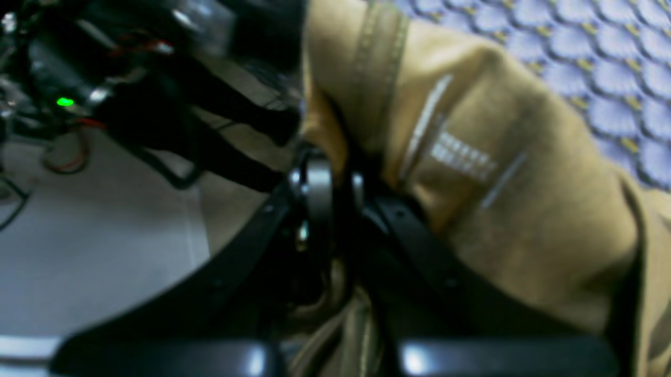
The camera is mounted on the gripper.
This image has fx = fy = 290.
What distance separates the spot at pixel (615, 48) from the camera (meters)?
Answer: 0.181
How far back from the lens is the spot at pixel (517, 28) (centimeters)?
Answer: 21.9
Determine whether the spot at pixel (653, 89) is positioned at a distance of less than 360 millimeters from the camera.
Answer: Yep.
